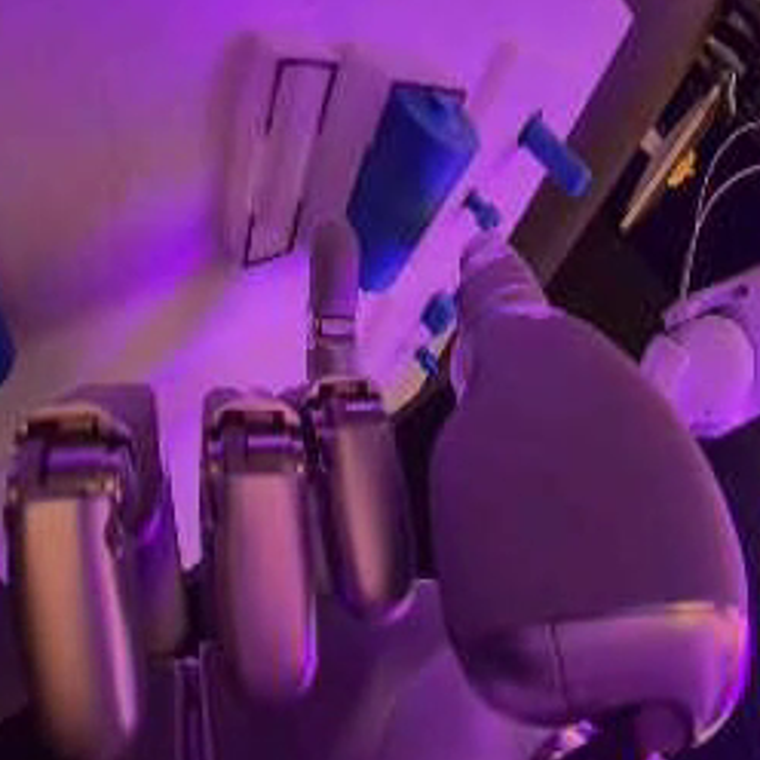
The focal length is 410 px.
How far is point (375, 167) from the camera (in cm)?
12.1
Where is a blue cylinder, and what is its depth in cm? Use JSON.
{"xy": [421, 142], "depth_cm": 11.2}
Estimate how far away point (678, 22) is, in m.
0.331
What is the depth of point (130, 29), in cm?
6.4
